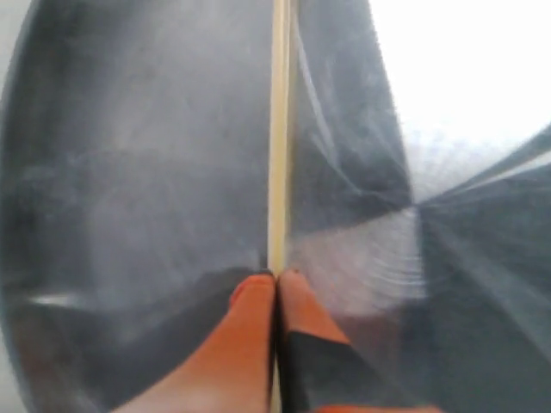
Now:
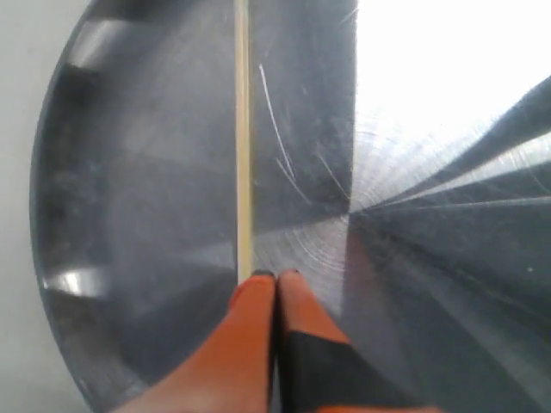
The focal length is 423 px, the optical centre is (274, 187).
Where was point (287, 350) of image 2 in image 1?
on the gripper
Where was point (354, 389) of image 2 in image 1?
on the gripper
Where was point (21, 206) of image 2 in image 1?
out of view
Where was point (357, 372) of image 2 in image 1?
on the gripper
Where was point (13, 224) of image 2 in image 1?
out of view
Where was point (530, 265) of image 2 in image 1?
out of view
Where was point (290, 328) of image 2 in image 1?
on the gripper
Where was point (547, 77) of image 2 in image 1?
out of view
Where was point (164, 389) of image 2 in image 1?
on the gripper
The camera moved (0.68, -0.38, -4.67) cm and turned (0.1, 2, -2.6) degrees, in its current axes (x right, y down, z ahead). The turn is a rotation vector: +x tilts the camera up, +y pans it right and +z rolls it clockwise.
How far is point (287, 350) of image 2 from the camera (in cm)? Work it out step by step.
In image 1: it moves with the camera, so can't triangulate
Depth by eye ≈ 8.5 cm
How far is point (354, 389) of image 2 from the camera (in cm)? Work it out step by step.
In image 1: it moves with the camera, so can't triangulate
Depth by eye ≈ 6.5 cm
